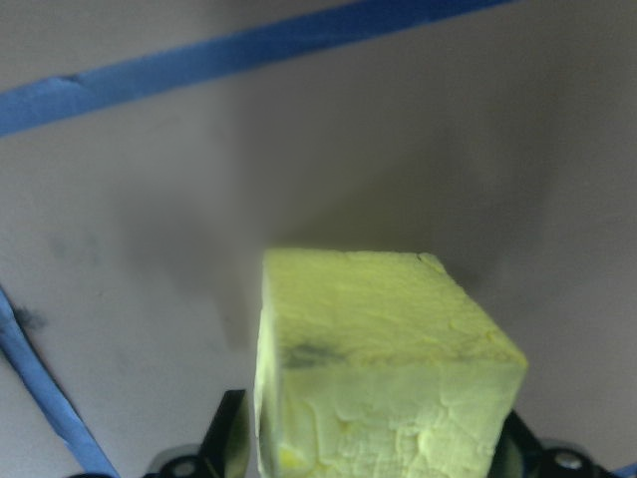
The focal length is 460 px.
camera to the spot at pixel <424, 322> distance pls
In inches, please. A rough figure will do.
5 in
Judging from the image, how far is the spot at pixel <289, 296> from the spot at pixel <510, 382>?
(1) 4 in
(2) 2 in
(2)
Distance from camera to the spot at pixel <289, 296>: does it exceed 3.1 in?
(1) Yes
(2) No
(1)
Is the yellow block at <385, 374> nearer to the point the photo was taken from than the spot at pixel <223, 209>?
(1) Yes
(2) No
(1)
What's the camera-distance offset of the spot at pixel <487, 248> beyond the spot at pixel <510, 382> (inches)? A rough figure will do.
2 in
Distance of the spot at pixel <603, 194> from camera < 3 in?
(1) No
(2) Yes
(1)
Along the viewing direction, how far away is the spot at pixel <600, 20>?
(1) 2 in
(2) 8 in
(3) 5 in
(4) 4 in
(3)
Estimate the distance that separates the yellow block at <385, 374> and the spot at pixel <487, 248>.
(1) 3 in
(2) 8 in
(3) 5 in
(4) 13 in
(1)
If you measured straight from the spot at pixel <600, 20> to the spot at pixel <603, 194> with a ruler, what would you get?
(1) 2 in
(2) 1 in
(1)
